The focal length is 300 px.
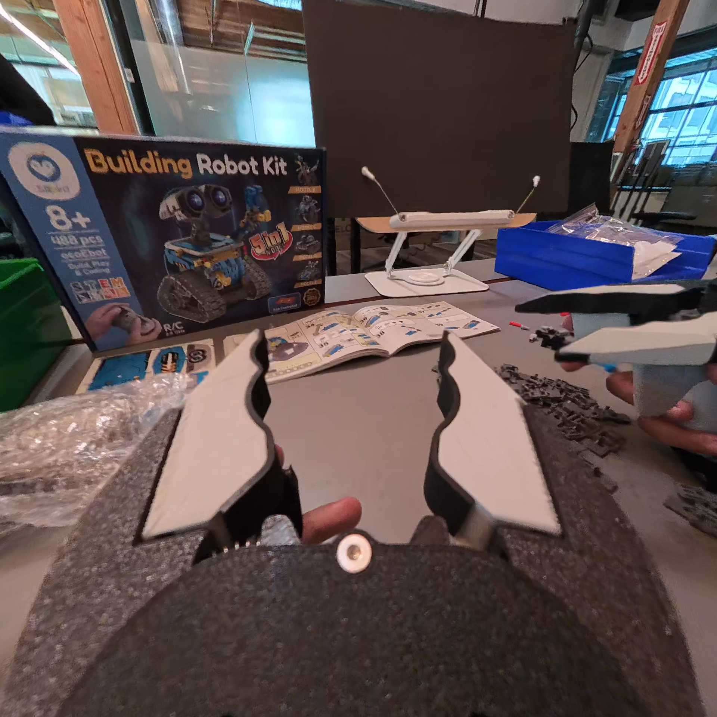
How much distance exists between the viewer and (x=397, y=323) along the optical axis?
42.1cm

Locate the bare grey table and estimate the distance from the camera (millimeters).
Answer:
(349,427), 266 millimeters

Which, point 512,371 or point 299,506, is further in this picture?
point 512,371

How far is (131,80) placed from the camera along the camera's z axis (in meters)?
1.039

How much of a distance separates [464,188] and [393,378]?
1.200 ft

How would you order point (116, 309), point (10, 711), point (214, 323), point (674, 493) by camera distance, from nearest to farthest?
point (10, 711)
point (674, 493)
point (116, 309)
point (214, 323)

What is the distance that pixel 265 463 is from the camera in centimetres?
7.1

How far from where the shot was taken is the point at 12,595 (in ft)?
0.517

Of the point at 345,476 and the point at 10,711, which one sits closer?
the point at 10,711

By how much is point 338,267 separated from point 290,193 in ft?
9.471

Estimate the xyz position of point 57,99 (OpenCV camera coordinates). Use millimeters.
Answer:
(-3552, -3058, 3552)

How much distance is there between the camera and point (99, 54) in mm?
1630

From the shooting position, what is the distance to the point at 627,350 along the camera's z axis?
15.6 cm

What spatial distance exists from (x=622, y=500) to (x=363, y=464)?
17.9 cm

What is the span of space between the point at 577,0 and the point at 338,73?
18.249 feet

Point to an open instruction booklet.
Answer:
[368, 329]

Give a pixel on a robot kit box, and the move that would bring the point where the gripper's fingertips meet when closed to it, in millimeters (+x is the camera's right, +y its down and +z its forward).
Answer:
[174, 232], offset (-216, -133, 201)

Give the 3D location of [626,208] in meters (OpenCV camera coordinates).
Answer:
(3.221, -1.809, 3.621)

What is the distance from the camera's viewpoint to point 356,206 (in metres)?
0.467

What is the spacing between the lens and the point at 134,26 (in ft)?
9.144
